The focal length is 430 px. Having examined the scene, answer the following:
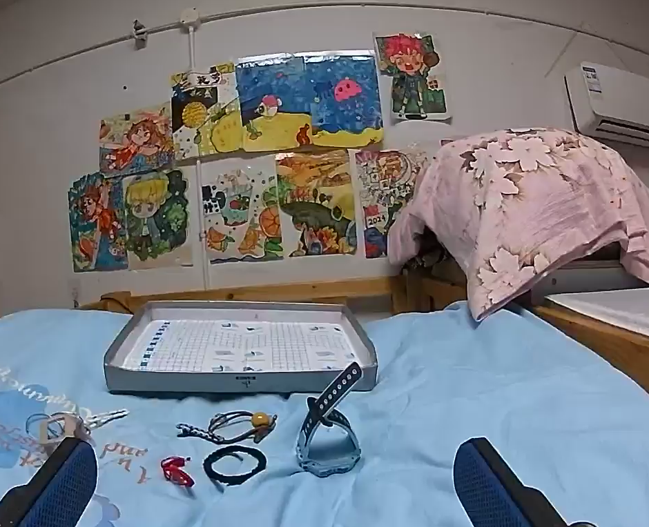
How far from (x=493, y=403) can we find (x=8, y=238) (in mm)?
1853

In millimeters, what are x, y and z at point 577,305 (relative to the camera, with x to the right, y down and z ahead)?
(387, 50, 562)

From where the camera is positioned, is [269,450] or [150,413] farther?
[150,413]

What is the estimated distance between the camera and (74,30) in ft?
4.650

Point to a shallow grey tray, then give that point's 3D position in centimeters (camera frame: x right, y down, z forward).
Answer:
(192, 383), at (-15.7, 14.2, 47.8)

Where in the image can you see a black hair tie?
(234,463)

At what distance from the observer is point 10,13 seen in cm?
140.2

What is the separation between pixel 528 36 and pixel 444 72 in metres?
0.474

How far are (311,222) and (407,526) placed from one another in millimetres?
1277

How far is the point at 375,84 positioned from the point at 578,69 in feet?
2.744

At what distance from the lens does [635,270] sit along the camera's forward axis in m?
0.706

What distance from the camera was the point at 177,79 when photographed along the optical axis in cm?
143.6

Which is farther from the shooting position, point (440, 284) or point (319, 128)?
point (319, 128)

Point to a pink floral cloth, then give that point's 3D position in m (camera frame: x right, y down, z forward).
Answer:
(531, 199), at (0.358, -0.119, 0.671)

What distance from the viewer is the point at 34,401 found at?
407 mm

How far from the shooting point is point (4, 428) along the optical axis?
1.094 ft

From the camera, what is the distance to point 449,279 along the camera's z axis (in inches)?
44.17

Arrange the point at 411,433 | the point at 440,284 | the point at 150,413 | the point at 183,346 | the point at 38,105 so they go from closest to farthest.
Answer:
the point at 411,433 < the point at 150,413 < the point at 183,346 < the point at 440,284 < the point at 38,105

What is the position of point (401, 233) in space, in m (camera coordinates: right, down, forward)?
(0.235, -0.094, 1.286)

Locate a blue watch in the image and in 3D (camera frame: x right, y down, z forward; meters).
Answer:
(327, 442), at (0.005, 0.159, 0.357)

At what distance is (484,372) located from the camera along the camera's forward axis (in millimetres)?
429

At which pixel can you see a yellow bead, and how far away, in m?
(260, 420), 0.396 m
